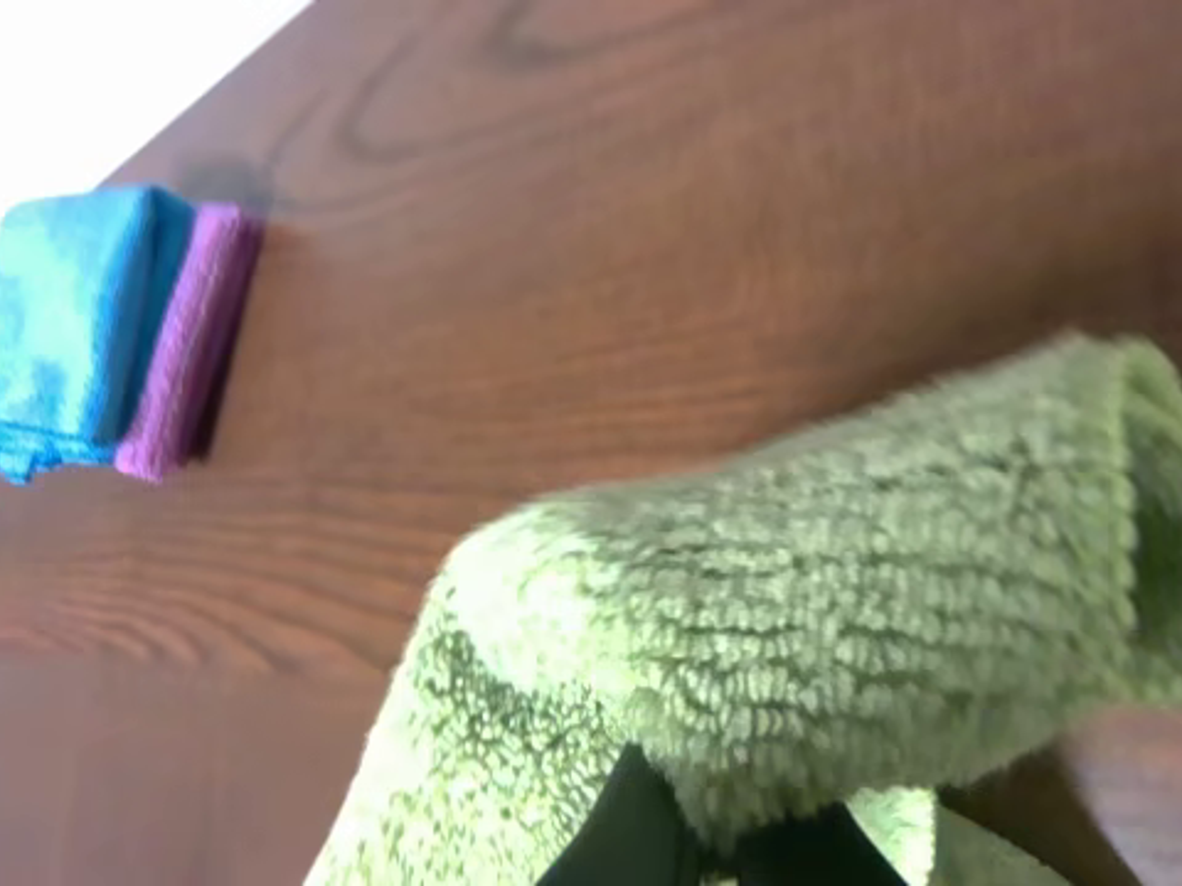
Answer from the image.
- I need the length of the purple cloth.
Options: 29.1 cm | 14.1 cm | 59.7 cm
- 14.1 cm
